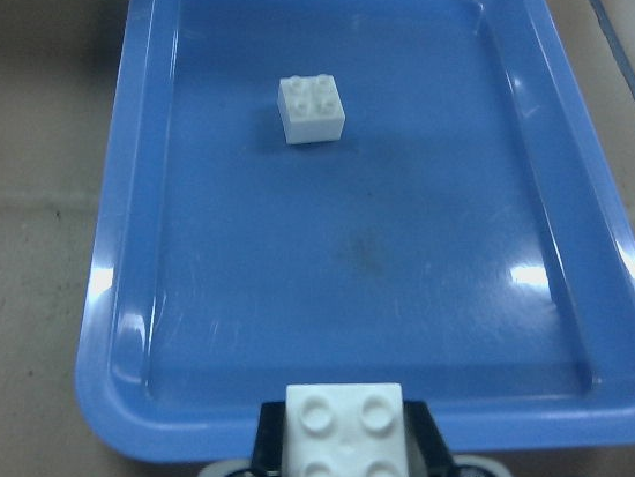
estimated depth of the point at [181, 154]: 296 mm
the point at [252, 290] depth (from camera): 264 mm
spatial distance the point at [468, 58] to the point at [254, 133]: 160 mm
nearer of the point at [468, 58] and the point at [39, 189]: The point at [39, 189]
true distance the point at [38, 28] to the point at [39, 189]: 121 mm
